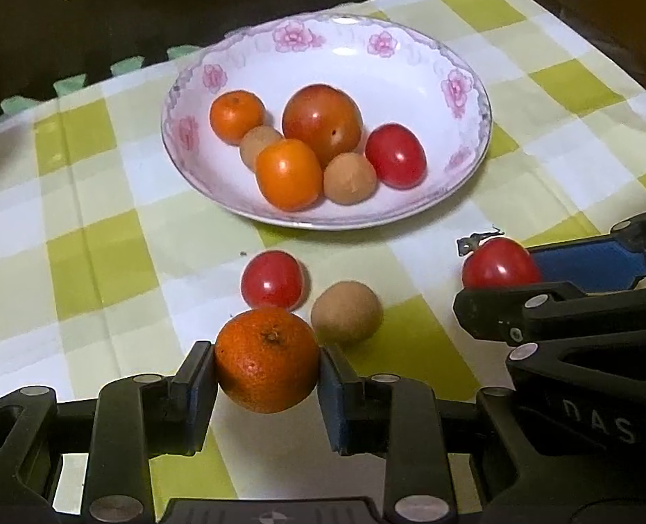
(1) Camera-to-point column 429, row 10 range, in mm? A rough figure will do.
Solution: Approx. 385 mm.
(2) Relative to the camera, is point column 340, row 386 farther off than point column 105, row 327? Reply YES or NO.
Solution: NO.
(3) For the log: distance between point column 402, row 71 and point column 51, row 252, in mm? A rough figure will do.
Solution: Approx. 244 mm.
(4) In this photo, does point column 51, row 252 lie less than 600 mm from the point the shot was taken from? Reply YES or NO.
Solution: YES.
(5) camera to point column 19, row 480 distance pls
[mm] A rough figure will do.
Solution: Approx. 61 mm.
(6) Of point column 402, row 71 and point column 392, row 132, which lies nearer to the camera?
Solution: Point column 392, row 132.
(7) How far apart, point to point, are point column 429, row 10 and point column 392, row 132, in mm? A rough figure will do.
Solution: Approx. 196 mm.
